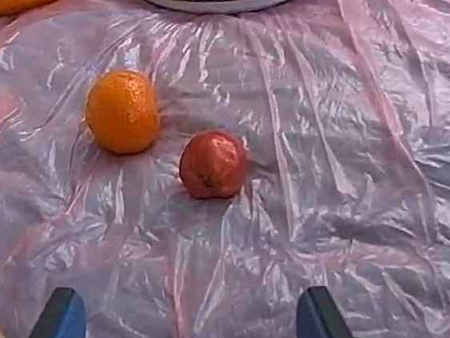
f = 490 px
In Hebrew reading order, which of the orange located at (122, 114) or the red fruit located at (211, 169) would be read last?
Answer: The orange
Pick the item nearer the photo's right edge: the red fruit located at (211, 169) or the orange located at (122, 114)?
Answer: The red fruit
